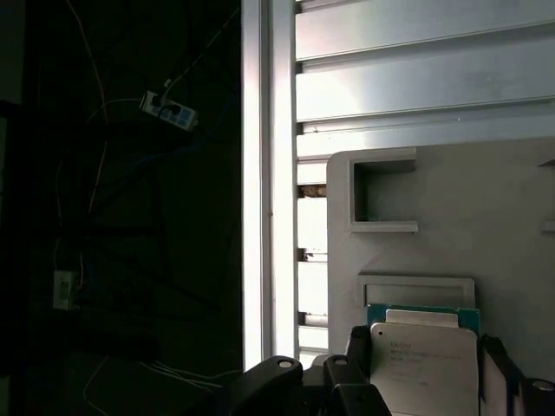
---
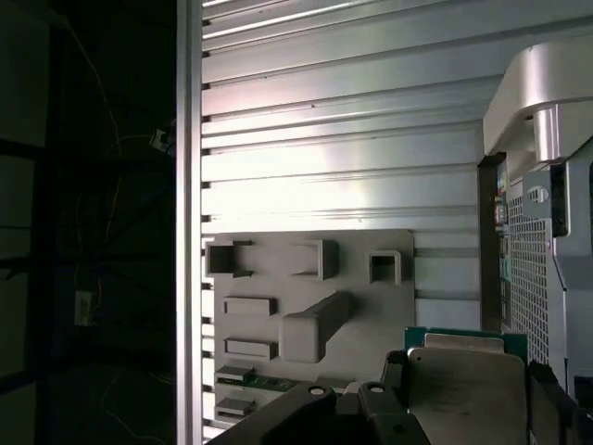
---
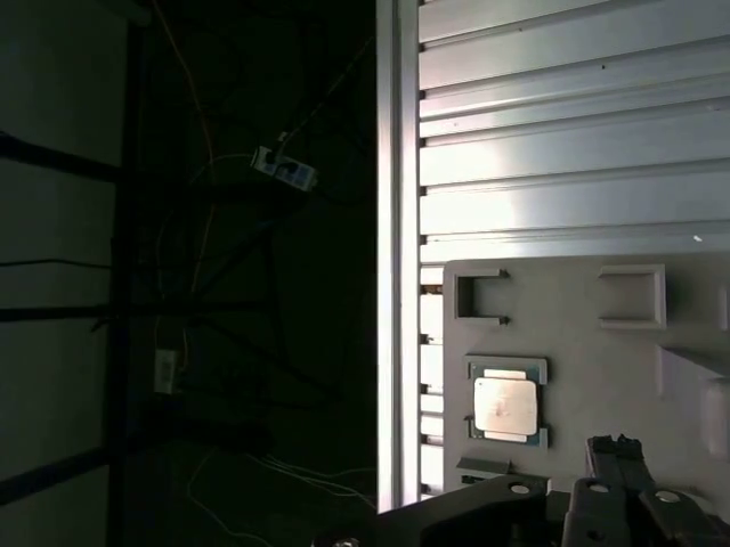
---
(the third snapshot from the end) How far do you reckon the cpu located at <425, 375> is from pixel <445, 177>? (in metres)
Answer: Approximately 0.09 m.
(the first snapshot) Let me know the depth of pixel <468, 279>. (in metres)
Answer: Approximately 0.15 m.
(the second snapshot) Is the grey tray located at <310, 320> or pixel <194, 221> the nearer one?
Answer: The grey tray located at <310, 320>.
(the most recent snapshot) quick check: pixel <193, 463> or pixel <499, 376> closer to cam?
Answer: Pixel <499, 376>.
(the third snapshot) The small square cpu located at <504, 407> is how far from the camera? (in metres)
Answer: Approximately 0.29 m.
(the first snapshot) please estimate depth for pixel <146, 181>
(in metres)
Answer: Approximately 1.13 m.
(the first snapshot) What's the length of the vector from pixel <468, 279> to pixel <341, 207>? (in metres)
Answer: Approximately 0.07 m.
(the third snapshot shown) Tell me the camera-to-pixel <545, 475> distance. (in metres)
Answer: Approximately 0.29 m.
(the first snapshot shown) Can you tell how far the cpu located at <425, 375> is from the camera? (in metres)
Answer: Approximately 0.11 m.
